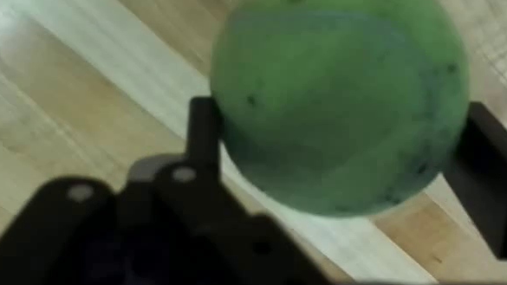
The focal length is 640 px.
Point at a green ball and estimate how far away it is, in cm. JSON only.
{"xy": [341, 79], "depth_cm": 14.2}
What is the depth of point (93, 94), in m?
0.24
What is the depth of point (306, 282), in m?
0.09
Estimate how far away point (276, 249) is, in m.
0.09
